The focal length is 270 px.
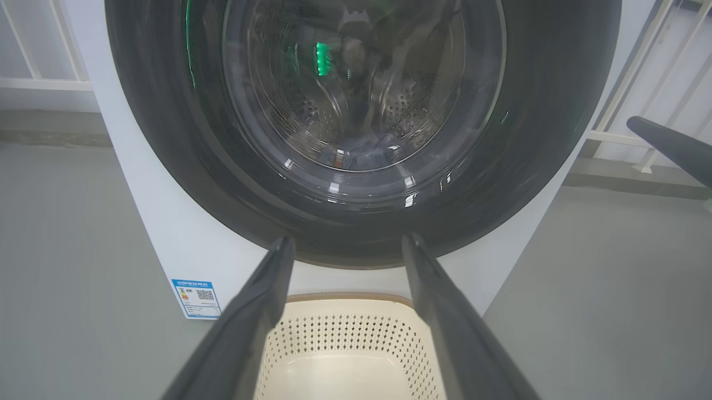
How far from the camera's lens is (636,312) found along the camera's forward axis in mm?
609

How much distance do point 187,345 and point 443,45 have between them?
0.604 m

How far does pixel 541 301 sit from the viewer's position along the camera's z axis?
0.617 meters

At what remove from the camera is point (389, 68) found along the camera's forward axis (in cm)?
31.8

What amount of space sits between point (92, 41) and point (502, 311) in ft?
2.566

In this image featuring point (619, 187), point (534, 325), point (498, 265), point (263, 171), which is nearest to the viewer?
point (263, 171)

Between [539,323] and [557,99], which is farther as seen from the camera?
[539,323]

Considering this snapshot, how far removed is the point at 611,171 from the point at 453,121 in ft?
4.491

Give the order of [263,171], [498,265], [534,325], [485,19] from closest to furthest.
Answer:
[485,19] → [263,171] → [498,265] → [534,325]

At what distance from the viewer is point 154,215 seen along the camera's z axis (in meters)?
0.365

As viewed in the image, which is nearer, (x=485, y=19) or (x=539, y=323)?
(x=485, y=19)

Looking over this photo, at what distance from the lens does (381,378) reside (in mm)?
458

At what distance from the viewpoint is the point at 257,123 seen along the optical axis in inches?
12.82

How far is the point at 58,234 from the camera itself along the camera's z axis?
0.618m

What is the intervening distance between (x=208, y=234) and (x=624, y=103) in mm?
1572

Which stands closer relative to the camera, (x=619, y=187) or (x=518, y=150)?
(x=518, y=150)

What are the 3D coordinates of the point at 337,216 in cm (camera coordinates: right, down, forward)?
(-2.4, 2.9, 35.2)

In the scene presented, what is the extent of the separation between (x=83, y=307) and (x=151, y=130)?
1.550ft

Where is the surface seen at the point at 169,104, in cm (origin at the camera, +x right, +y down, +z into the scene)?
(-18.8, -9.0, 26.6)

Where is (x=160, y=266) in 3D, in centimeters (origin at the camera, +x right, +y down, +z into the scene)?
(-43.5, 16.1, 58.9)

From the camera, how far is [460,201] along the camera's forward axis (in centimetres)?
33.6

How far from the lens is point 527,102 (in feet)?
0.908

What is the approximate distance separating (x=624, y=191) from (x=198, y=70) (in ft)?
5.430
